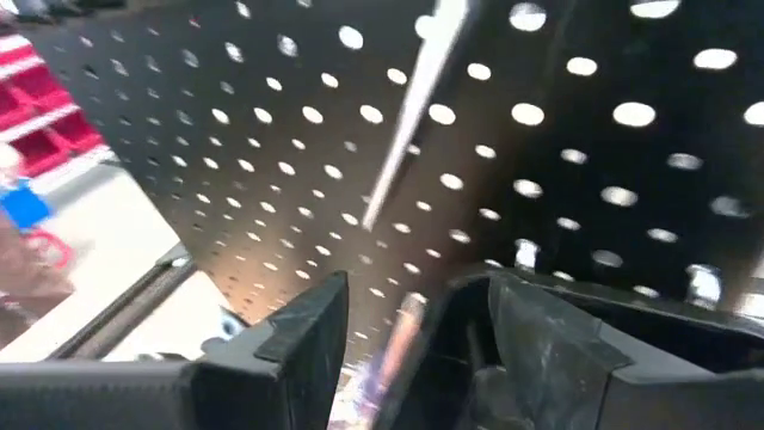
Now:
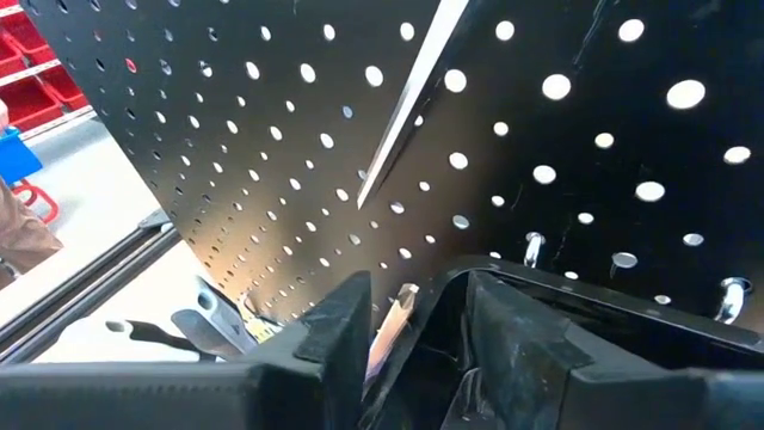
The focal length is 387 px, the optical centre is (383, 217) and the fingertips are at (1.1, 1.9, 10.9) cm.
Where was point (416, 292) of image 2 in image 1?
[424, 302]
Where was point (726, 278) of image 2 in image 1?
[692, 266]
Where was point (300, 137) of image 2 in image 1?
[309, 171]
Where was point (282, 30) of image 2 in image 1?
[288, 81]
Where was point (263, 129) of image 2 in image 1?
[273, 165]
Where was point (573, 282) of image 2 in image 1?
[566, 282]
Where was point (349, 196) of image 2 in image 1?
[356, 219]
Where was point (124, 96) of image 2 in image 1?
[146, 145]
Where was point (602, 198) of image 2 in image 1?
[583, 206]
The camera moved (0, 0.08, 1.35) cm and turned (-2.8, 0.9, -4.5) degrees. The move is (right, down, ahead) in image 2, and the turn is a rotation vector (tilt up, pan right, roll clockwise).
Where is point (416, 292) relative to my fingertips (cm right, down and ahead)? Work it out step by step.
Match in image 1: (424, 302)
Lens distortion: small
With the camera's turn undone = (424, 302) rotated by (2.8, -0.9, 4.5) degrees = (412, 285)
Disparity in y = 285 - 292 = -7 px, too small to triangulate
Depth: about 11.7 cm
Right of the camera = (x - centre x) * depth / focal length = (416 - 383) * 11.7 / 387 = 1.0 cm
Down from the camera = (y - centre y) * depth / focal length = (292 - 217) * 11.7 / 387 = 2.3 cm
Offset = (right, down, depth) - fingertips = (1.0, 2.3, 11.7) - (1.1, 1.9, 10.9) = (-0.1, 0.4, 0.8) cm
Between the fingers? maybe
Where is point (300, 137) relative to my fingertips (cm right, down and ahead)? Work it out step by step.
Match in image 1: (309, 171)
Lens distortion: small
With the camera's turn undone = (309, 171) rotated by (2.8, -0.9, 4.5) degrees = (307, 146)
Disparity in y = 146 - 137 = 9 px, too small to triangulate
Depth: about 14.7 cm
Right of the camera = (x - centre x) * depth / focal length = (300 - 383) * 14.7 / 387 = -3.2 cm
Down from the camera = (y - centre y) * depth / focal length = (137 - 217) * 14.7 / 387 = -3.0 cm
Offset = (right, down, depth) - fingertips = (-3.2, -3.0, 14.7) - (1.1, 1.9, 10.9) = (-4.3, -4.9, 3.8) cm
Between the fingers? no
